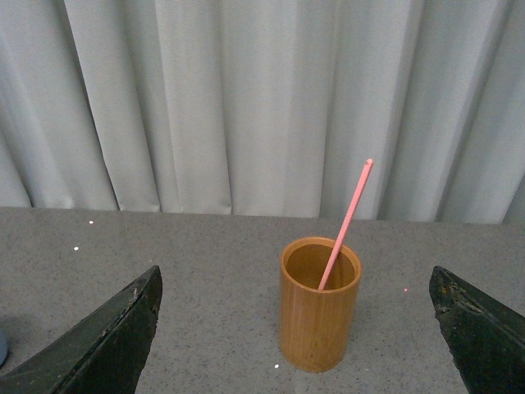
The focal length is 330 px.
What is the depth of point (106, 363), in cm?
7.1
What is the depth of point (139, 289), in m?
0.086
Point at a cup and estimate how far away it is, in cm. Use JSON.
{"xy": [316, 316], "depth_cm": 31.3}
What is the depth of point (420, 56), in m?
0.521
